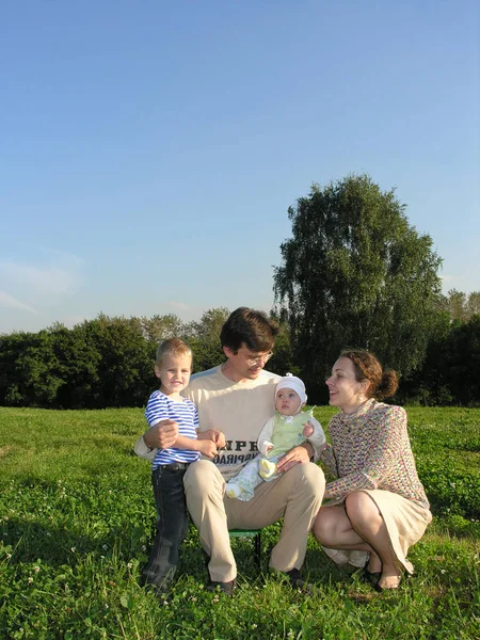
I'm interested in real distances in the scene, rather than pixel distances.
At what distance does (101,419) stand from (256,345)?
45.0ft

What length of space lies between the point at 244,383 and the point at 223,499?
2.94 ft

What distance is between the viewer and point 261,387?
4723mm

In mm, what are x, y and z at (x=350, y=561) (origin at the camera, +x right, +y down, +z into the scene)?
(875, 1915, 4727)

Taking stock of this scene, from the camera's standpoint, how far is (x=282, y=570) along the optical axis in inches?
164

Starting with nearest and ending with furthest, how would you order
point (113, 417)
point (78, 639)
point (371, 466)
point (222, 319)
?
point (78, 639) < point (371, 466) < point (113, 417) < point (222, 319)

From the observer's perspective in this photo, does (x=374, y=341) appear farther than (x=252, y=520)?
Yes

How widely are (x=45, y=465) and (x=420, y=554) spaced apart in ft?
19.1

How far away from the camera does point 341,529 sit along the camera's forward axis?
4324 millimetres

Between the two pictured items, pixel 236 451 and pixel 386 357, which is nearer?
pixel 236 451

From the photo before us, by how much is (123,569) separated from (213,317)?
52536 millimetres

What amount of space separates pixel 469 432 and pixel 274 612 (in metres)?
11.4

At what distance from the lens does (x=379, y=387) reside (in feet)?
15.5

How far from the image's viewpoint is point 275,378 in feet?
15.9

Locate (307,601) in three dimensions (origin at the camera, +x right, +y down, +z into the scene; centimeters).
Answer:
(43, 179, 379)

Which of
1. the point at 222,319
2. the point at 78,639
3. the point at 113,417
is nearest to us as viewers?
the point at 78,639

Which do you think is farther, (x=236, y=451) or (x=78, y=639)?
(x=236, y=451)

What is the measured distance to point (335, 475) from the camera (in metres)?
4.77

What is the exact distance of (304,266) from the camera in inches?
1334

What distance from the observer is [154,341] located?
53.4 meters

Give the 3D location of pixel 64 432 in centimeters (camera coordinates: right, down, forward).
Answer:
(-416, 267, 1414)

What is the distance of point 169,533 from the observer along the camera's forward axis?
13.4 ft

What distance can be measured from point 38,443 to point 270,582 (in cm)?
945
